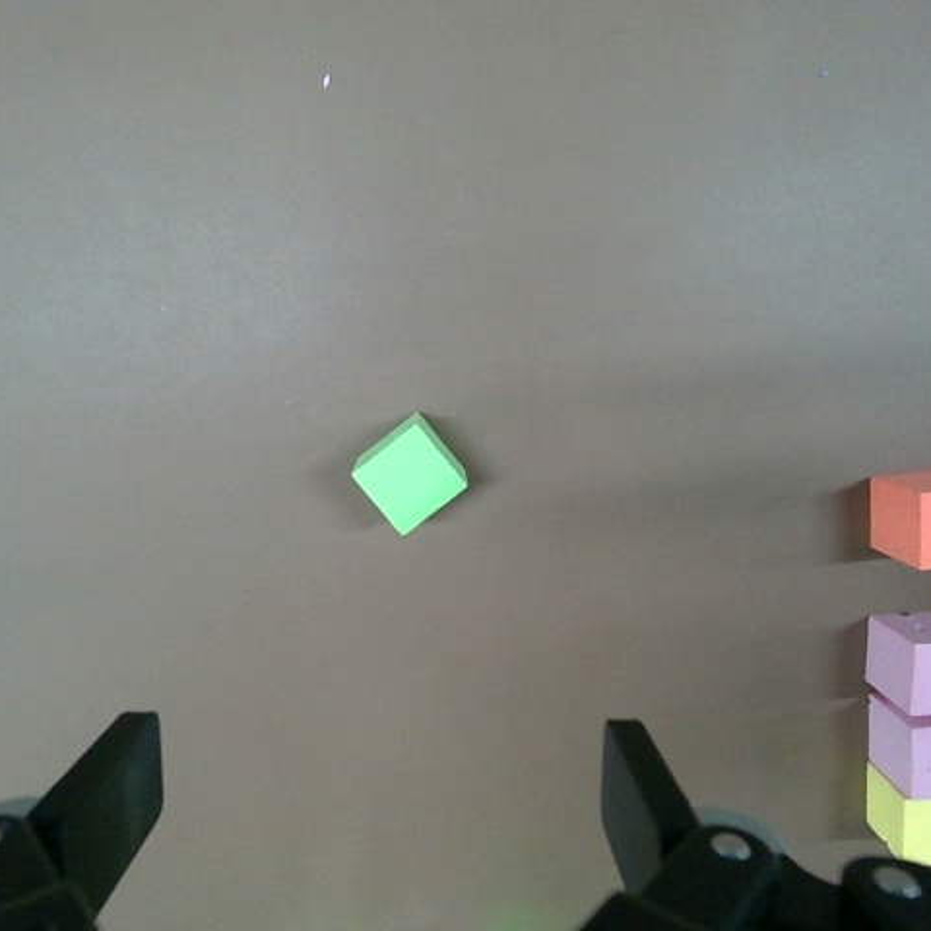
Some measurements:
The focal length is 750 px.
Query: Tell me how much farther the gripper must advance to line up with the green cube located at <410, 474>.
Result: 0.379 meters.
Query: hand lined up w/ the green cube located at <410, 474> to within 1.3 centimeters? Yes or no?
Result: No.
